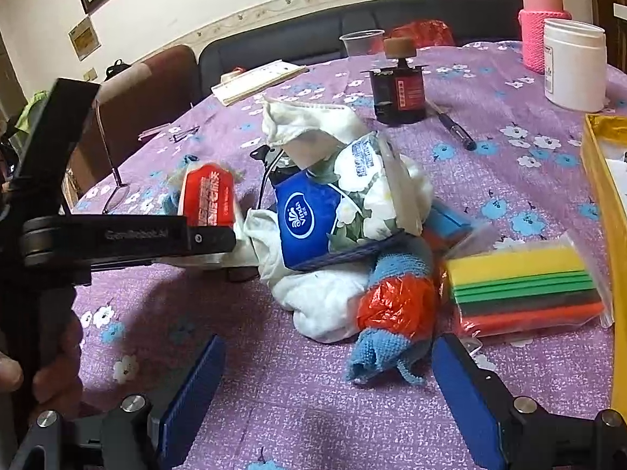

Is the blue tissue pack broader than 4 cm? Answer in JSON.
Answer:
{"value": true}
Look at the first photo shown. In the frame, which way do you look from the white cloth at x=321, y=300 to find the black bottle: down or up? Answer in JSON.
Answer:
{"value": "up"}
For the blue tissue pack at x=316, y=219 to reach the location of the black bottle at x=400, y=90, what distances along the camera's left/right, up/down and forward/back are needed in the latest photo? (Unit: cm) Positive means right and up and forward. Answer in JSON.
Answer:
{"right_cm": 7.9, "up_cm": 14.4, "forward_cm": 13.7}
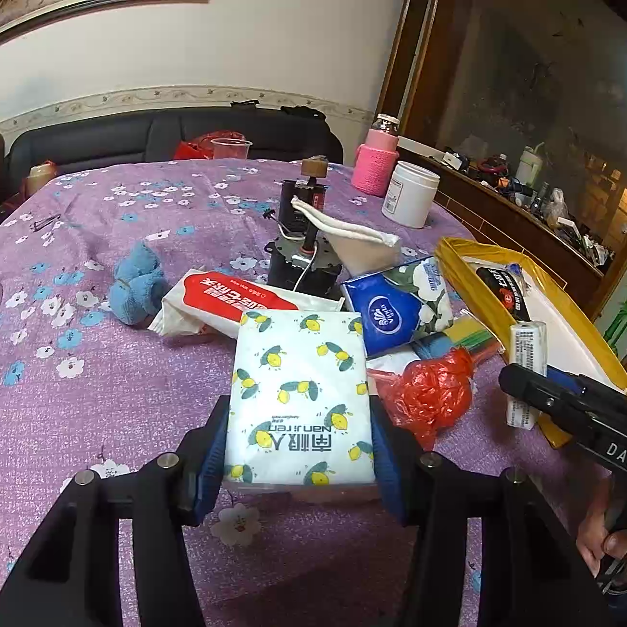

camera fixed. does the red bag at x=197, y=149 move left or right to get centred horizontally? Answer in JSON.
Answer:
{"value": "right"}
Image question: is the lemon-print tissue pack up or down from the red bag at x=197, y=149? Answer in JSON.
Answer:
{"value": "down"}
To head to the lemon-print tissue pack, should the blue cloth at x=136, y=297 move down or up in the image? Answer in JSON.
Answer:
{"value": "down"}
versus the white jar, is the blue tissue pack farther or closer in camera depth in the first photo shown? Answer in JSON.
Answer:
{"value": "closer"}
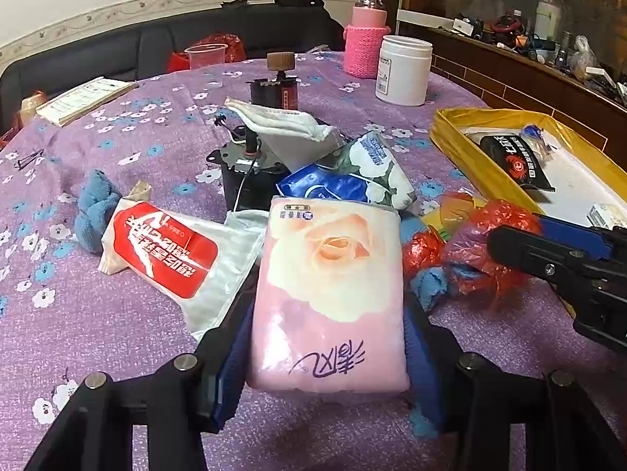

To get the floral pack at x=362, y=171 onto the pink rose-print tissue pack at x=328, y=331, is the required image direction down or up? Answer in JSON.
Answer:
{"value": "down"}
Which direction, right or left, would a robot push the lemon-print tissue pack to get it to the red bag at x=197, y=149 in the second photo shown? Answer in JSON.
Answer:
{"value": "left"}
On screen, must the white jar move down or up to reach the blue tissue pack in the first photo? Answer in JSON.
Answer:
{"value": "down"}
